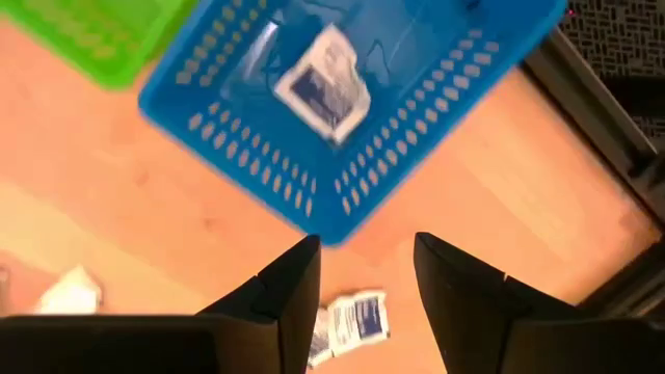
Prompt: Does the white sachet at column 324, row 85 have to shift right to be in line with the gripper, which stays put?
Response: Yes

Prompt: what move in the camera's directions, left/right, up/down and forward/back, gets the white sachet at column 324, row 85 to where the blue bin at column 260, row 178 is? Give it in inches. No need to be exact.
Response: Left by 1in, down by 2in, back by 1in

